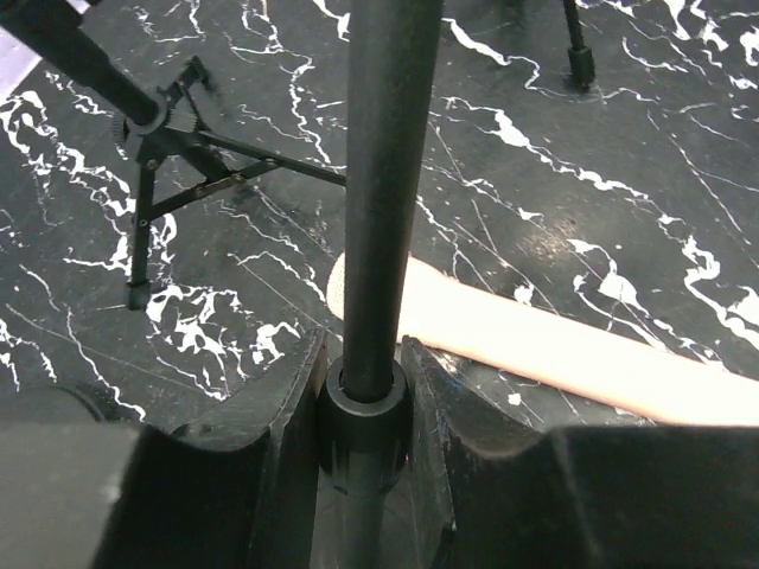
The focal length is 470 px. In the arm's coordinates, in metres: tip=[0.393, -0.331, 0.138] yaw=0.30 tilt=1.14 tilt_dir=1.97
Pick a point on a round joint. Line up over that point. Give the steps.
Round joint: at (354, 427)
Going straight down, the gripper lands at: (412, 373)
Offset right in the image ≈ 0.005 m (measured parallel to the ground, though from here the point appears left of the landing spot)
Offset up in the image ≈ -0.025 m
Image right, in the arm's axes = (cos(yaw), sin(yaw)) = (cos(0.30), sin(0.30)) = (0.955, 0.296)
Image up, in the arm's axes = (-sin(yaw), cos(yaw)) = (-0.296, 0.955)
Move = offset right × image right + offset up × image up = 0.005 × (0.955, 0.296) + (-0.025) × (-0.296, 0.955) = (0.012, -0.022) m
Goal = tip + move = (0.393, -0.331) + (0.012, -0.022) = (0.405, -0.353) m
Distance to move = √(0.012² + (-0.022)²) = 0.025 m
Lined up to begin with (within 0.02 m)? 0.025 ≥ 0.02, so no
